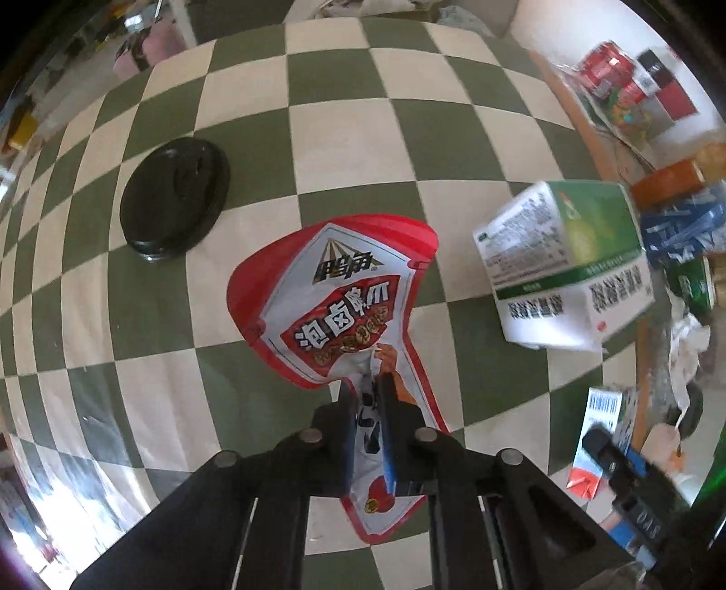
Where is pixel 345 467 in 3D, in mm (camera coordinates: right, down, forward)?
(-5, 42, 66)

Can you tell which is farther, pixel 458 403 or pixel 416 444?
pixel 458 403

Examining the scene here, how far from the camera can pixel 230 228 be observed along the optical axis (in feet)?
0.559

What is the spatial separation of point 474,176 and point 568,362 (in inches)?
7.08

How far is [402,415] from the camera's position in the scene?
0.285 feet

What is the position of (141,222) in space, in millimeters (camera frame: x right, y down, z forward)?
(-172, -66, 156)

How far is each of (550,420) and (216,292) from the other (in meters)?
0.281

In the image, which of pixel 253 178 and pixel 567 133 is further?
pixel 567 133

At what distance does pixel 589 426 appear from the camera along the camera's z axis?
185 mm

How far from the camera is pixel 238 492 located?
0.052 m

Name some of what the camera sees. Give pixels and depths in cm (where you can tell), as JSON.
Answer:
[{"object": "green-and-cream checkered cloth", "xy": [345, 136], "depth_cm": 18.6}, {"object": "snack wrapper", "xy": [333, 299]}]

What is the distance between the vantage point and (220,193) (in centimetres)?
16.7

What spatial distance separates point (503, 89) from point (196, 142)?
326mm

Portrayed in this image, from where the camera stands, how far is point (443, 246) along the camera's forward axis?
18.7 centimetres

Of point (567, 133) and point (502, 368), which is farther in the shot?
point (567, 133)

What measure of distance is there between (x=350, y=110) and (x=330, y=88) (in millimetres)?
37

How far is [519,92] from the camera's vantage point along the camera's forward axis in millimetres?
221

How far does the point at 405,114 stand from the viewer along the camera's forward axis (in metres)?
0.195
